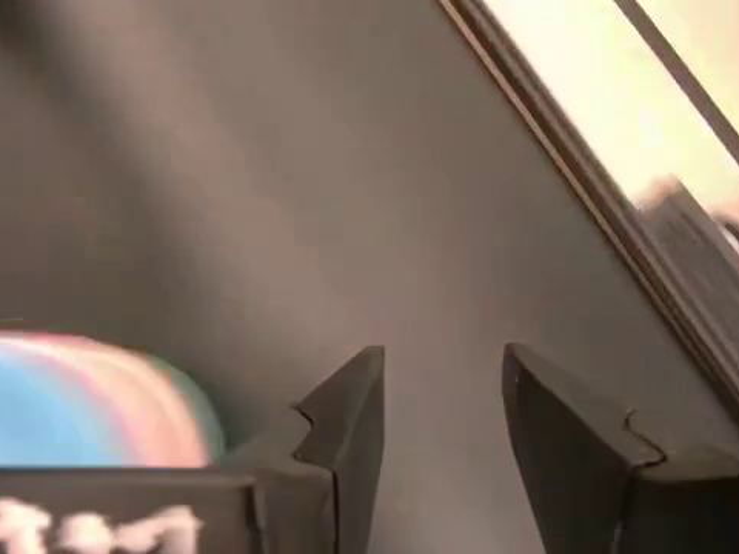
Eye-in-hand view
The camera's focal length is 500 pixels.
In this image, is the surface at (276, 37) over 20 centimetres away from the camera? yep
